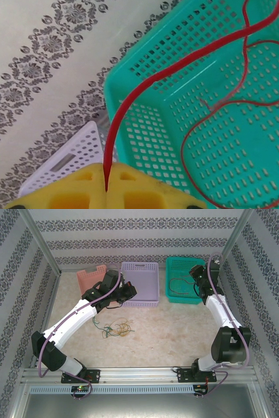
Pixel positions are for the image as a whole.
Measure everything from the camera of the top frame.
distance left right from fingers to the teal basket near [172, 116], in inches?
4.3 to the right
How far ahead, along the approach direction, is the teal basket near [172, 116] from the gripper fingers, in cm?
28.1
